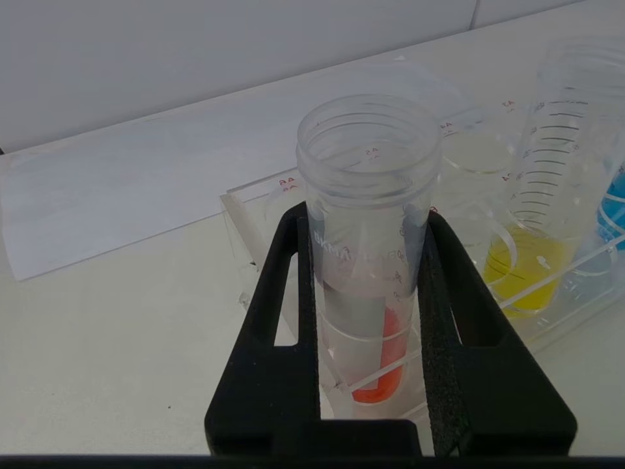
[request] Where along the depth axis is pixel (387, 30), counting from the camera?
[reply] Maybe 34.6 centimeters.
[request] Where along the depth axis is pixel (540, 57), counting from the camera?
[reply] Maybe 34.8 centimeters.
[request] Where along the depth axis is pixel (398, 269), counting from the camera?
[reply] Maybe 10.8 centimeters.
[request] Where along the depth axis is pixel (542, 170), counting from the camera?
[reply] Maybe 14.3 centimeters.
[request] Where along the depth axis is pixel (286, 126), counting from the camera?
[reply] Maybe 28.6 centimeters.
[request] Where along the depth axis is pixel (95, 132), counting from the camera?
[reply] Maybe 28.9 centimeters.
